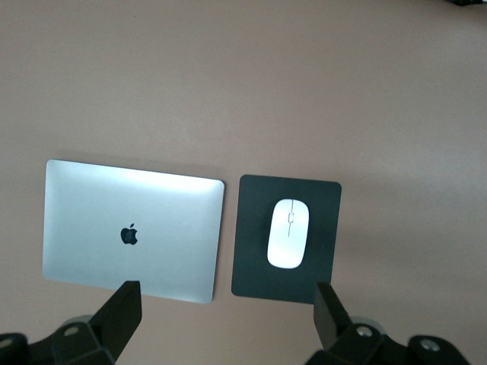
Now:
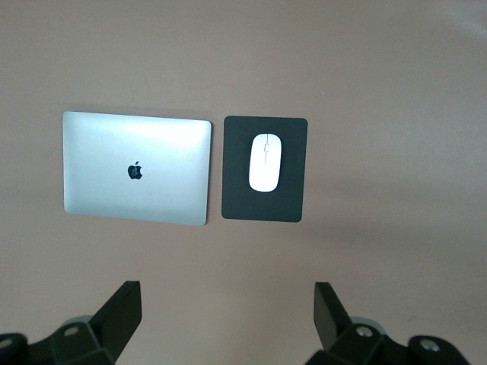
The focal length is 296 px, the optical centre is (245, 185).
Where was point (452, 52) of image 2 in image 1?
out of view
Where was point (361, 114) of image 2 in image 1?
[407, 180]
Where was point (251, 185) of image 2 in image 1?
[269, 260]
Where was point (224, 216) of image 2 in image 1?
[234, 293]
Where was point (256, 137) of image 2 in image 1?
[278, 202]
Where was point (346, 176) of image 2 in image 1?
[386, 254]
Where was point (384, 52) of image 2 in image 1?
[439, 107]
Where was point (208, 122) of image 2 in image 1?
[221, 182]
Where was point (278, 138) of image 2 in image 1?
[305, 205]
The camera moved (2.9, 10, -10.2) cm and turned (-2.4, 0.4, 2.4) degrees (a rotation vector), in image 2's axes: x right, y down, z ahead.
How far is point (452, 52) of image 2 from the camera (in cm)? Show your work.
Same point in image 1: out of view, so can't triangulate
Depth by eye ~ 54.6 cm
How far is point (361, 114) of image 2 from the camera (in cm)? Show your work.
Same point in image 1: (407, 180)
Lens distortion: small
Without the rotation = (407, 180) rotated by (2.4, -0.4, -2.4) degrees = (404, 161)
Parallax in y = 161 - 114 = 47 px
Pixels from centre = 161 - 185 = -24 px
Depth = (focal length * move down - pixels from centre * move ahead) / parallax = (296 * 10 - (-24) * (-10.2)) / 47 = (2960 - 244.8) / 47 = 2715.2 / 47 = 57.8 cm
